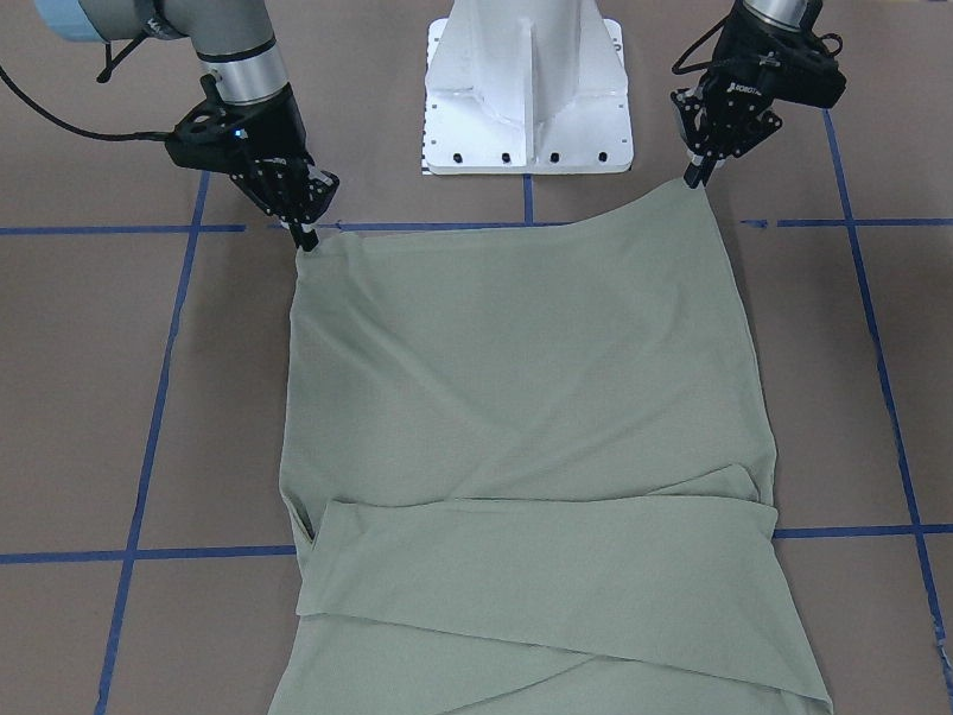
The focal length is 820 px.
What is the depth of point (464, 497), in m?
0.838
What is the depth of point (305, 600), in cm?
78.0
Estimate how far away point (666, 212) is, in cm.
91.5
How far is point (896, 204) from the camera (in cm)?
103.7
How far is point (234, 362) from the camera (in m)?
0.900
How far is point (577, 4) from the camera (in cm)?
93.7
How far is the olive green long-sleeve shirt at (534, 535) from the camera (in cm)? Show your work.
Real size: about 47.1 cm
Edges: (297, 535), (772, 535)
Size in pixels = 772 - 297 = 475 px
Distance = focal length * real size / size in pixels = 820 * 47.1 / 475 = 81.3 cm
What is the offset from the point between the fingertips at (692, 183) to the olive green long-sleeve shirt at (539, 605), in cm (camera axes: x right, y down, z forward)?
-16.0, 43.8, -8.7
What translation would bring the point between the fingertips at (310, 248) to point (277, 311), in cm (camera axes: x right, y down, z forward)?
-3.1, 7.6, -2.1
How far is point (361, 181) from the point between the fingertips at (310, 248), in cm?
12.5
